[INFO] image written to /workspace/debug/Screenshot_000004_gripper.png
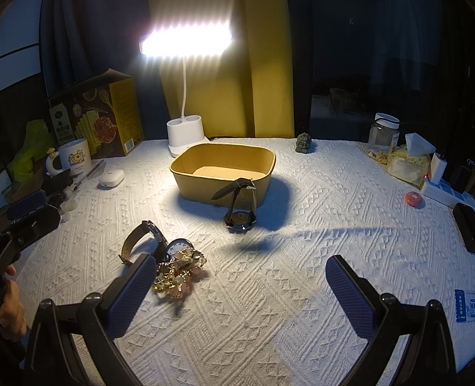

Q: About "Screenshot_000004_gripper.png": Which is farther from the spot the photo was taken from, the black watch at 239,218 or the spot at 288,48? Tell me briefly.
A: Looks like the spot at 288,48.
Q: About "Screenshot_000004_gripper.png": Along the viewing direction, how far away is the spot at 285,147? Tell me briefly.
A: Approximately 47.3 centimetres.
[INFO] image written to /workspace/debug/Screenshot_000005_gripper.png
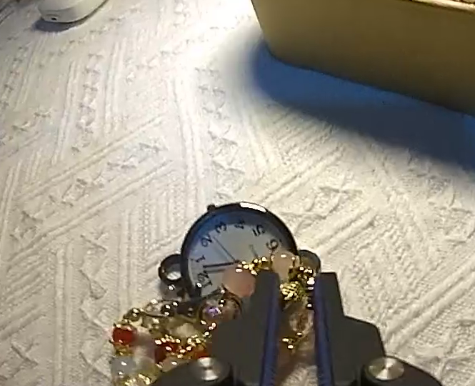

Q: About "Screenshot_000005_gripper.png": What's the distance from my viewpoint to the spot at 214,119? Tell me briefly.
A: Roughly 20.5 centimetres.
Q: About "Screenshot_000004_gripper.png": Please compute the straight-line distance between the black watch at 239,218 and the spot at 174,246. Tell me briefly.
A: Just about 10.2 centimetres.
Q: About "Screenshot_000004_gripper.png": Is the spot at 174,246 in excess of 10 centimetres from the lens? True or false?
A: true
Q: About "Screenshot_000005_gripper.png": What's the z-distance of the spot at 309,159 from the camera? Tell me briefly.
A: The spot at 309,159 sits about 17.6 centimetres away.
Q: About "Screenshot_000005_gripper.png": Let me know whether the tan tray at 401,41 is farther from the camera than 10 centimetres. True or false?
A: true
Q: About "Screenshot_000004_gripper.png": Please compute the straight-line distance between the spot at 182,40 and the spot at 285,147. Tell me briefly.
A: My estimate is 33.8 centimetres.
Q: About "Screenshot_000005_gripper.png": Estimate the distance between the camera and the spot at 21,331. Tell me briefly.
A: About 15.9 centimetres.
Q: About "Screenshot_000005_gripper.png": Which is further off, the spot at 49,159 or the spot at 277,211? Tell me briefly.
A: The spot at 49,159 is deeper.
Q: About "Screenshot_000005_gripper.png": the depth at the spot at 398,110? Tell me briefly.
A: 18.0 centimetres.
